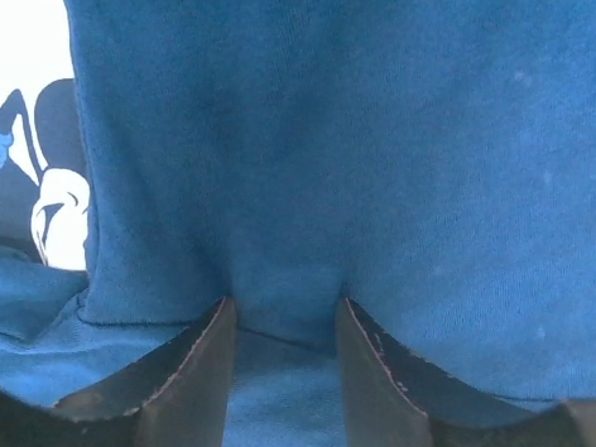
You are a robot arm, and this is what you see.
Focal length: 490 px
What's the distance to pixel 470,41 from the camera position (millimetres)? About 120 millimetres
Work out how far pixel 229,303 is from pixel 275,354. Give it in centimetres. About 2.8 centimetres
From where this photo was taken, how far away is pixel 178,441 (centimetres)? About 7.5 centimetres
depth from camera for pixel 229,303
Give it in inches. About 5.4 inches
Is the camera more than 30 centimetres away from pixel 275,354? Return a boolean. False
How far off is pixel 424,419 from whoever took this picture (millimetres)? About 60 millimetres
